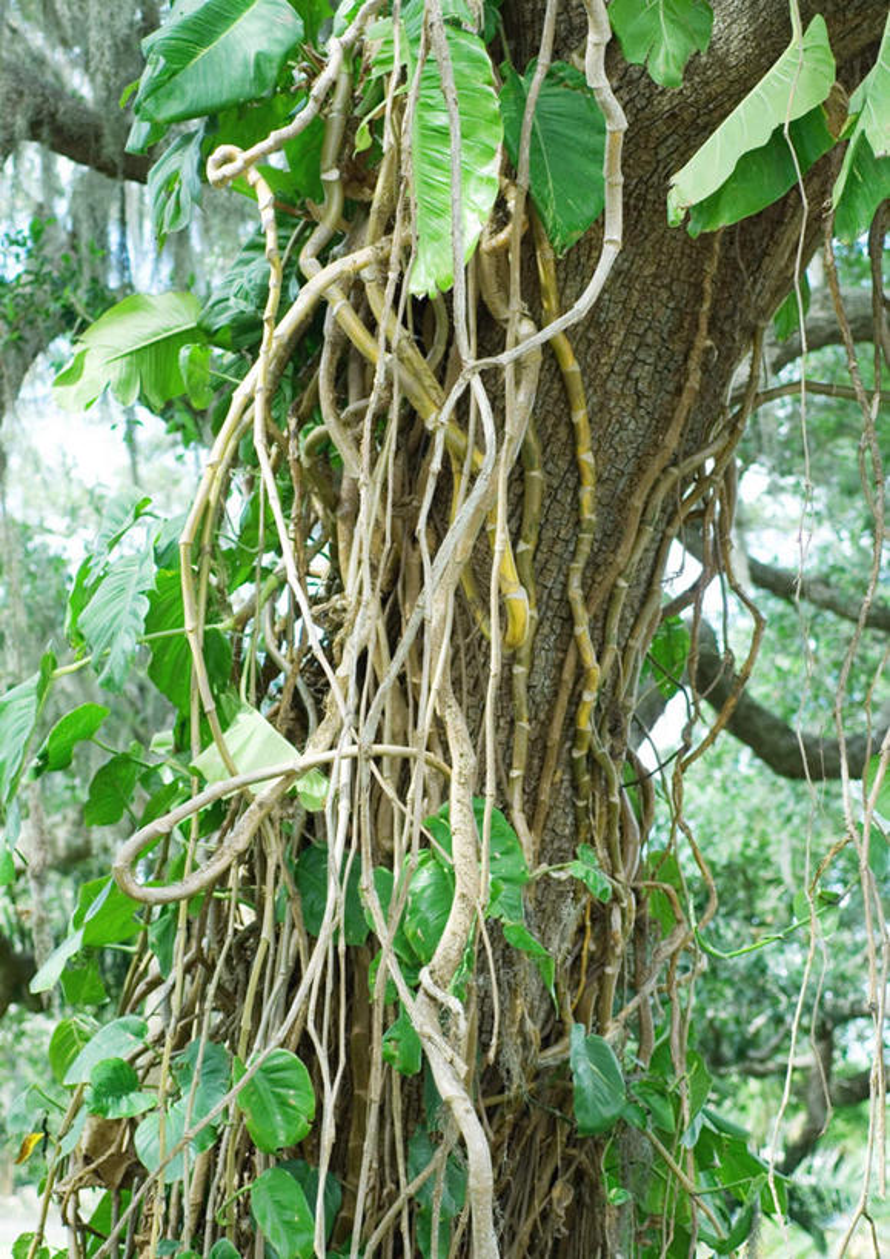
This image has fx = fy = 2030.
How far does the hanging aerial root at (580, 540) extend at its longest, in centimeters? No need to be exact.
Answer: Approx. 109 cm.
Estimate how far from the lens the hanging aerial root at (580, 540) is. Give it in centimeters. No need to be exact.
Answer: Approx. 365 cm.
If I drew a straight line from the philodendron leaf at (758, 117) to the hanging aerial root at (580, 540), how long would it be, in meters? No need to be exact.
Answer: Approx. 0.81 m.
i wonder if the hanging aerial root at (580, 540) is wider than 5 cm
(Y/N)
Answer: N.
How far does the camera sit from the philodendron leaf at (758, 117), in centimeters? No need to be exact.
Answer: Approx. 325 cm.
